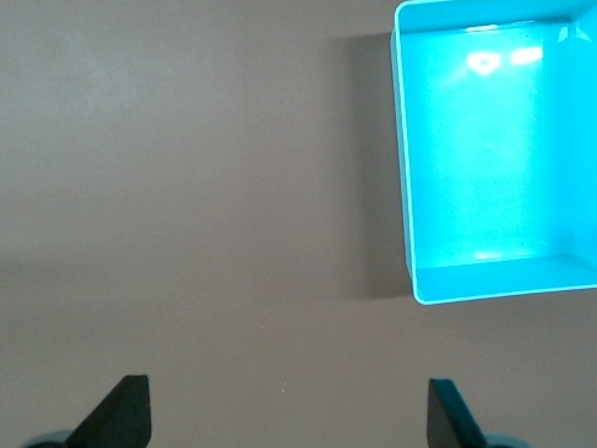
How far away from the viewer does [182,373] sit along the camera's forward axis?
66.2 centimetres

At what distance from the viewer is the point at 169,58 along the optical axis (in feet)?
1.91

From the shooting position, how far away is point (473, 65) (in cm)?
56.6

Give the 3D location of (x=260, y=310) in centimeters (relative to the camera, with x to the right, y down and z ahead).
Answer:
(-5.0, 11.5, 63.9)

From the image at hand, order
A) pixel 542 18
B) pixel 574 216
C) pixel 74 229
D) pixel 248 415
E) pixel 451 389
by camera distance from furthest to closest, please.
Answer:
pixel 248 415 > pixel 74 229 > pixel 574 216 > pixel 542 18 > pixel 451 389

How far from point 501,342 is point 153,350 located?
47.4 centimetres

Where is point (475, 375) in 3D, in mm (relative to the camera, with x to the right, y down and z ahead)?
(244, 209, 643)

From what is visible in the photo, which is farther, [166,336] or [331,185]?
[166,336]

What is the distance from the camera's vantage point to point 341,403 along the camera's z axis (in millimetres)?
660

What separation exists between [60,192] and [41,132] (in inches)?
3.07

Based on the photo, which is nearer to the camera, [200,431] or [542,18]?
[542,18]

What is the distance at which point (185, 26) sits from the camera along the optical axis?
22.59 inches

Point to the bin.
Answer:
[402, 165]

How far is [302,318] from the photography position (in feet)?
2.10

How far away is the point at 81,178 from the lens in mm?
616

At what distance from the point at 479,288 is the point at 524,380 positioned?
20.3 centimetres

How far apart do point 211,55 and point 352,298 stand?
1.165 ft

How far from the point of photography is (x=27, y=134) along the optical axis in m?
0.61
